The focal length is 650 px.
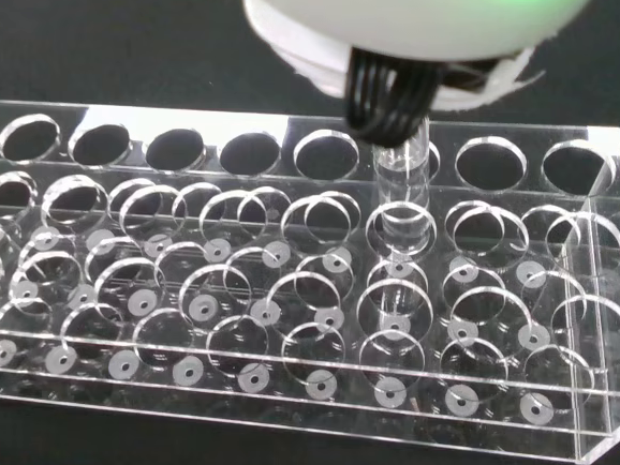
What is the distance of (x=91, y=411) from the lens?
23.2cm

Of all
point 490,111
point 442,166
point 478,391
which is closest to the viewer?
point 442,166

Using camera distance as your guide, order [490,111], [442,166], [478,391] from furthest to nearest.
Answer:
[490,111], [478,391], [442,166]

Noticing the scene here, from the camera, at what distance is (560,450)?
0.215m

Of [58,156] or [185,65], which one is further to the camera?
[185,65]

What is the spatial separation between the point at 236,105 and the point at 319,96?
0.127 feet

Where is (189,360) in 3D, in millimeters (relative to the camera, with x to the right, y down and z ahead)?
(-43, 46, 235)

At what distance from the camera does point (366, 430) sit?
222 mm

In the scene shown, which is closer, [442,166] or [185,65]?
[442,166]

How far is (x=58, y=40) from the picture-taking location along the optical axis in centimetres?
33.7

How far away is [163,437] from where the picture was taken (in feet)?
0.739

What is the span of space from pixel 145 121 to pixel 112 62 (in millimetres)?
129

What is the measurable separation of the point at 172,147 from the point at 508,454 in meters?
0.153

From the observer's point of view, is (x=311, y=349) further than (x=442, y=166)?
Yes

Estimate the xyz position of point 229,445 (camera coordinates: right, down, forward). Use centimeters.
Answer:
(-2.7, 7.2, 22.3)

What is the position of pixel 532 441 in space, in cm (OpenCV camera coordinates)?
(7.3, 6.9, 21.6)

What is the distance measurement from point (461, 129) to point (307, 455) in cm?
11.8

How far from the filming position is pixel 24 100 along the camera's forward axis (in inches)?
12.40

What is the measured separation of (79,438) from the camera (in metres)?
0.227

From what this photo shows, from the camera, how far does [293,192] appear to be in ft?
0.720

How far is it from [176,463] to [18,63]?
0.717ft

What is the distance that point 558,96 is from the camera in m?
0.297

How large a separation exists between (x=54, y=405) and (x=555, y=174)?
21.4cm
